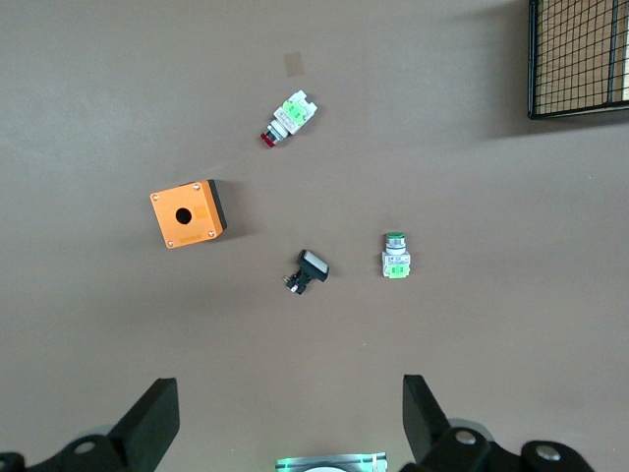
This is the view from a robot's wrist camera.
Centering the claw on the orange box at (186, 214) means moving it 167 millimetres to the left and 66 millimetres up.
In the gripper's forward direction, the gap from the tips to the green-capped switch at (396, 257) measures 397 millimetres.
To center the red button at (289, 118) on the tool axis, the gripper moves 28 millimetres to the left and 195 millimetres up.
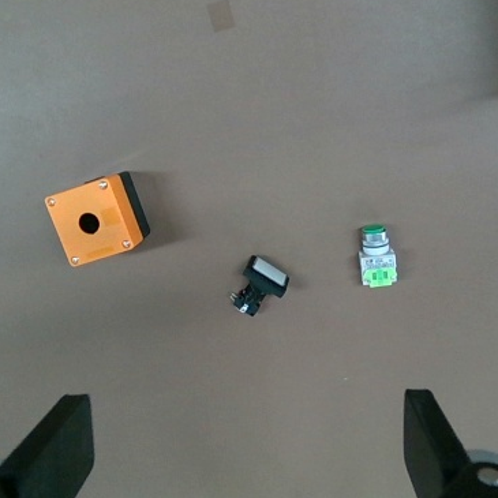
In the gripper's forward direction, the gap from the tips to the green-capped switch at (375, 259) measures 409 millimetres.
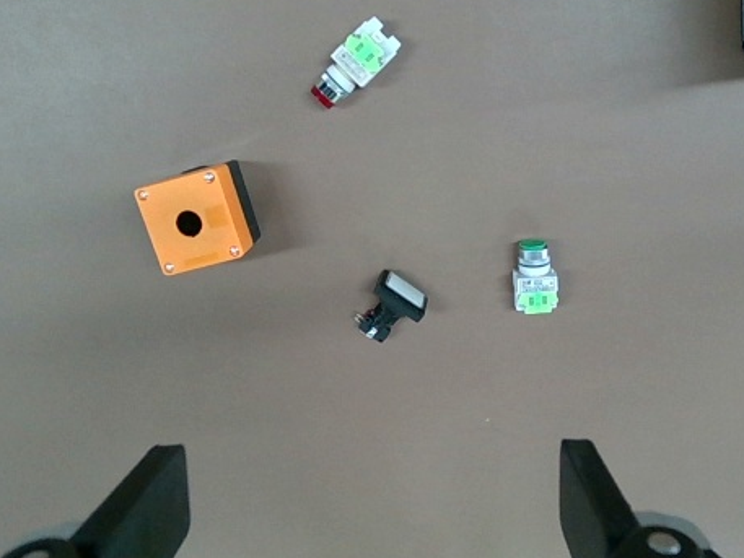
In the gripper's forward direction, the gap from the tips to the red button at (355, 64) measures 379 millimetres.
